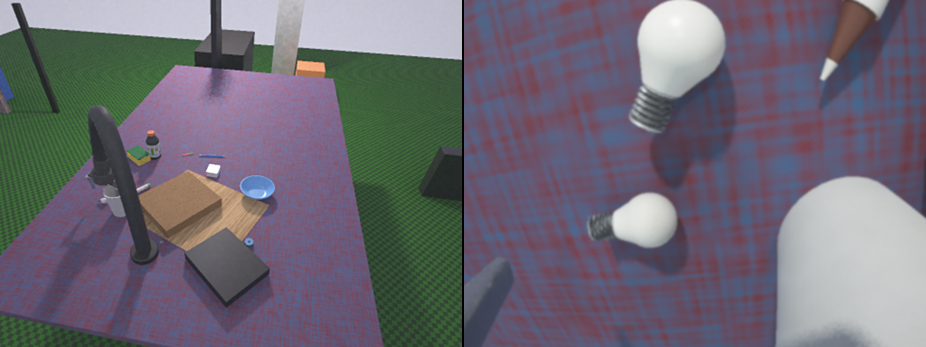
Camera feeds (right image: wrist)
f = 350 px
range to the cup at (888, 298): 68 millimeters.
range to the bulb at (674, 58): 98 millimeters.
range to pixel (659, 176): 144 millimeters.
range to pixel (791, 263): 115 millimeters.
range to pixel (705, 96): 129 millimeters.
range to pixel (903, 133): 129 millimeters.
